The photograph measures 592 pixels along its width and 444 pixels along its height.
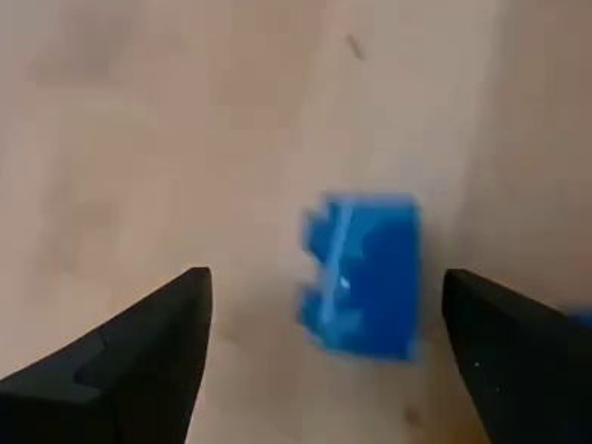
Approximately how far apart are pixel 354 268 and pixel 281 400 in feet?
0.161

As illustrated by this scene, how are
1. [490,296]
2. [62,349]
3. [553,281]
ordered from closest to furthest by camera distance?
[62,349] < [490,296] < [553,281]

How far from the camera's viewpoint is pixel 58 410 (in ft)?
0.158

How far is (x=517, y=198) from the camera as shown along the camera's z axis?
0.417 feet

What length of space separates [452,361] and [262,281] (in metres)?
0.053

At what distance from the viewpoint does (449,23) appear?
0.137 m

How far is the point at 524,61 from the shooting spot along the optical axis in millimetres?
132

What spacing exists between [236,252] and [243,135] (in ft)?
0.114

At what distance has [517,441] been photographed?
8.1 centimetres

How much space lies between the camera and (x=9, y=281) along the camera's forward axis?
15.2 centimetres

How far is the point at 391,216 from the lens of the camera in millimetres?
104

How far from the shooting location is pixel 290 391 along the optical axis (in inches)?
5.12

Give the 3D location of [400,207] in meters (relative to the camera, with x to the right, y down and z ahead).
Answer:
(0.022, -0.003, 0.105)

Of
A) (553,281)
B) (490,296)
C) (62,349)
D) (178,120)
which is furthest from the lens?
(178,120)

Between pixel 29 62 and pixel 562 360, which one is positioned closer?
pixel 562 360

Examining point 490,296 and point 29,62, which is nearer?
point 490,296

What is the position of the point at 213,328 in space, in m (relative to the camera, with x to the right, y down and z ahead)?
(-0.023, 0.030, 0.137)

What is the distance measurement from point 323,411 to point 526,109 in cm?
9.5

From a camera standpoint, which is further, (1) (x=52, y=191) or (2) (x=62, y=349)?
(1) (x=52, y=191)

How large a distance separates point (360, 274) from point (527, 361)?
36 millimetres

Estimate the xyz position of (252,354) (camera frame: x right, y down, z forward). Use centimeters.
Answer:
(-1.2, 3.6, 13.3)

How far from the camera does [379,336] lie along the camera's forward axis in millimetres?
101
